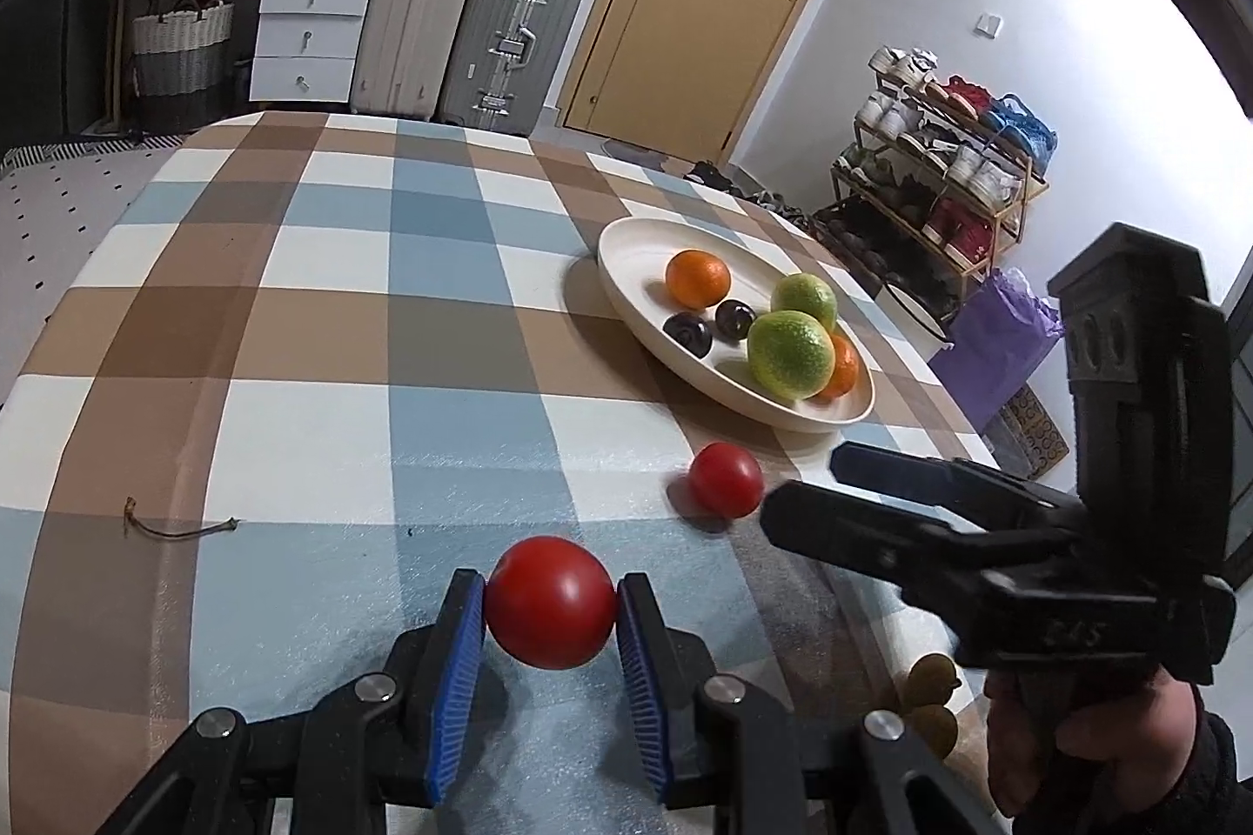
Would you say the red tomato at column 547, row 604 is wider than 0.01m?
a) No
b) Yes
b
Do you think the white plate at column 634, row 246 or the red tomato at column 547, row 604 is closer to the camera?
a) the white plate
b) the red tomato
b
